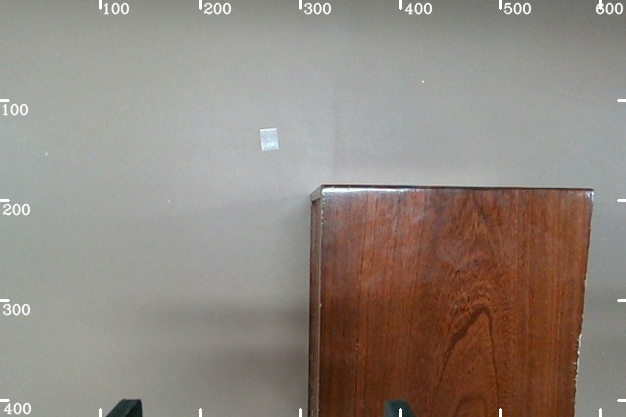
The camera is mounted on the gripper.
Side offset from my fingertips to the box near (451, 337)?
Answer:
Roughly 16.6 cm to the right.
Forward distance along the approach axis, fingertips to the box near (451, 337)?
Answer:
Around 22.9 cm to go.
